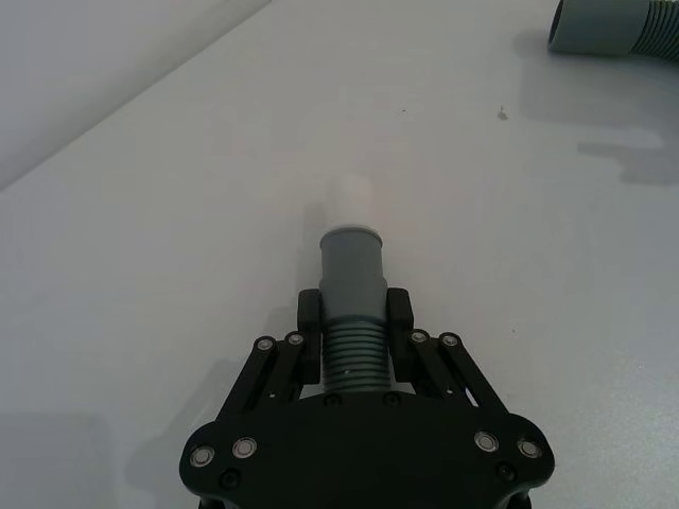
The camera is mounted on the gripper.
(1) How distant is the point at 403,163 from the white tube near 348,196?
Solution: 3.9 cm.
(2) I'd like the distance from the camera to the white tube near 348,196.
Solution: 19.2 cm.
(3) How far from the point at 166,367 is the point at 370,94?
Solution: 17.8 cm.
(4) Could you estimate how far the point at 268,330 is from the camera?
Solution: 16.6 cm.
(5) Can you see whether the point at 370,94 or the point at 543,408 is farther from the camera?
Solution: The point at 370,94.
